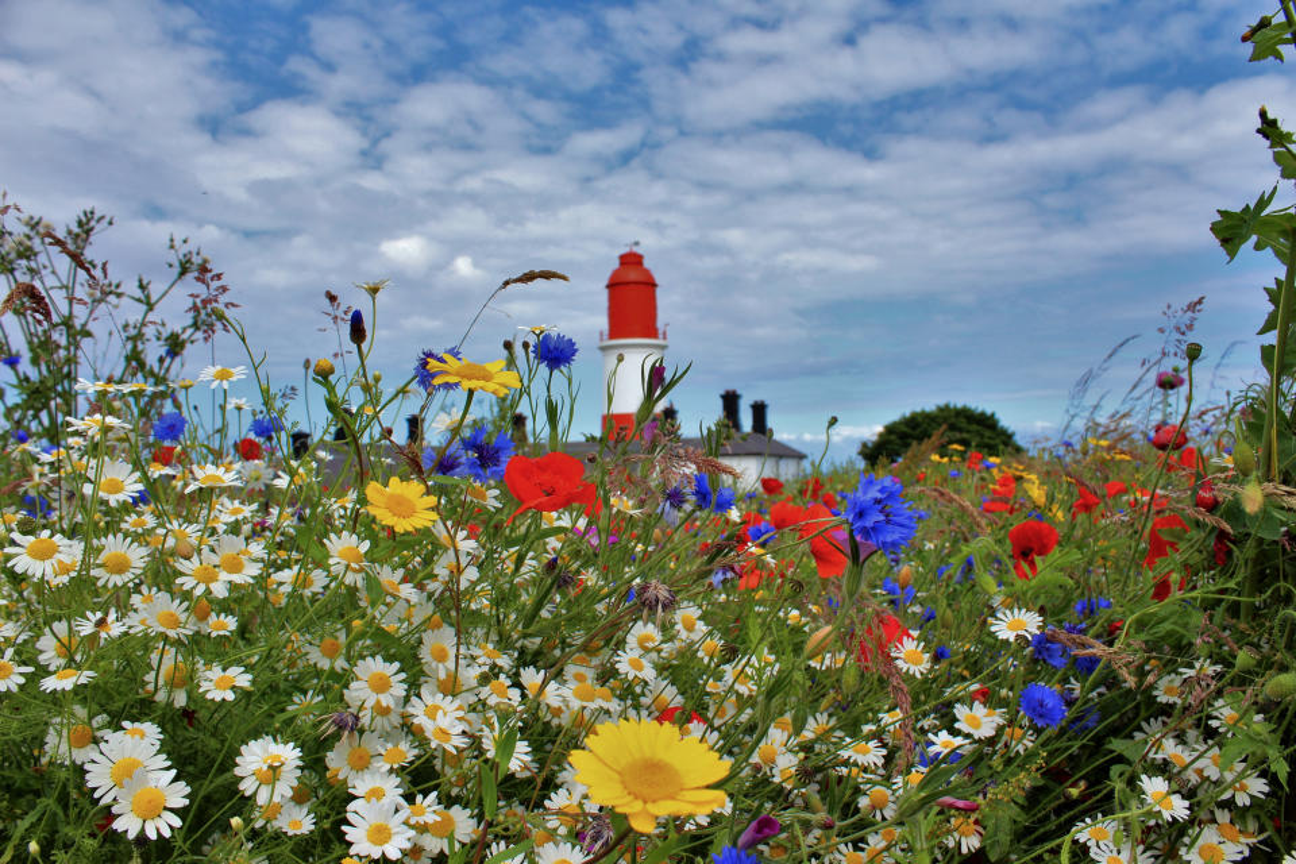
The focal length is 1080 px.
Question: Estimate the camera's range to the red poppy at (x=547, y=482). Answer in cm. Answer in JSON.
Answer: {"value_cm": 78.3}

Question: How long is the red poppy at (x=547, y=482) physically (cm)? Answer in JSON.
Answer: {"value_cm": 6.5}

